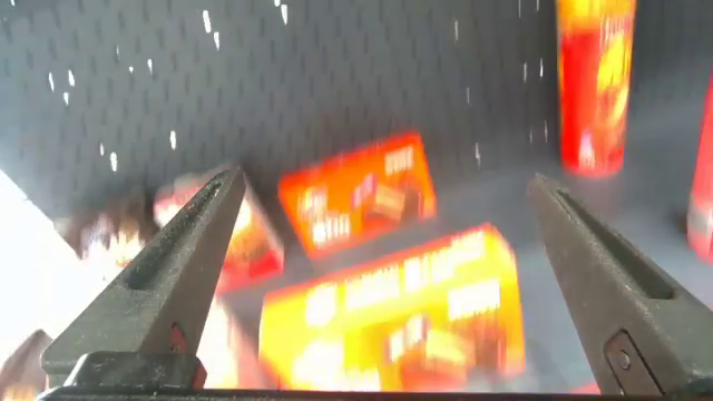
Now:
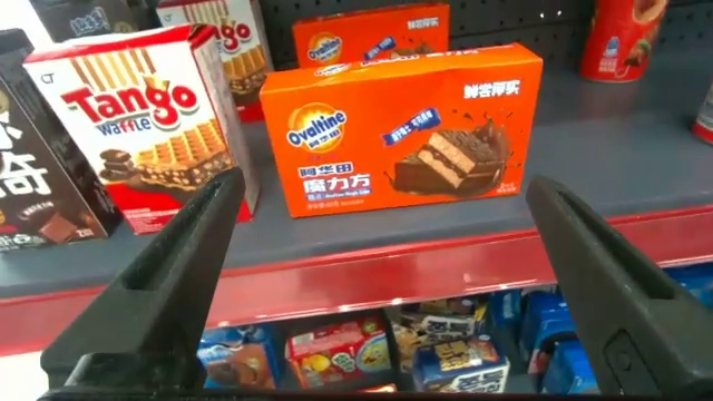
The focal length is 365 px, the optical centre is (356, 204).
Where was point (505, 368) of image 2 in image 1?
out of view
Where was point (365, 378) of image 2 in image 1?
out of view
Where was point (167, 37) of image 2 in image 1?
hidden
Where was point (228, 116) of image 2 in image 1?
[232, 352]
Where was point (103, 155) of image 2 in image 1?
out of view
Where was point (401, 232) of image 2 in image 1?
out of view
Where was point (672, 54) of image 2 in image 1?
[650, 119]
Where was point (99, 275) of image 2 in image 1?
out of view
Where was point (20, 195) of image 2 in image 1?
out of view
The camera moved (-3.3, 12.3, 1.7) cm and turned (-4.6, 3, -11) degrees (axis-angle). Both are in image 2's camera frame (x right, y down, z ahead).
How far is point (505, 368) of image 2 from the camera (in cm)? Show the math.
In image 1: out of view, so can't triangulate
Depth: about 44.2 cm
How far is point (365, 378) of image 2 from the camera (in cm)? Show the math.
In image 1: out of view, so can't triangulate
Depth: about 59.2 cm
